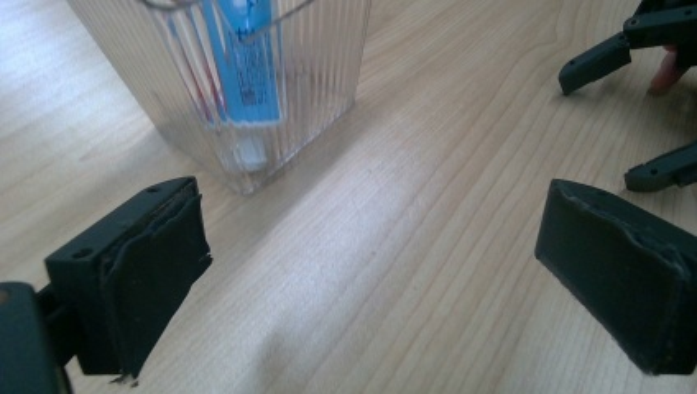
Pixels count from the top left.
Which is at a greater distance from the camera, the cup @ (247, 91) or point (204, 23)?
The cup @ (247, 91), I'd say.
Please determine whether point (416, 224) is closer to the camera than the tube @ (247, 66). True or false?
false
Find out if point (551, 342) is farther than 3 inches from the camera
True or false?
true
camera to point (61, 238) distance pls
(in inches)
Estimated at 6.7 inches.
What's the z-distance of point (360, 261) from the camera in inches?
6.8 inches from the camera.
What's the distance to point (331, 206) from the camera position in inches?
7.4 inches.
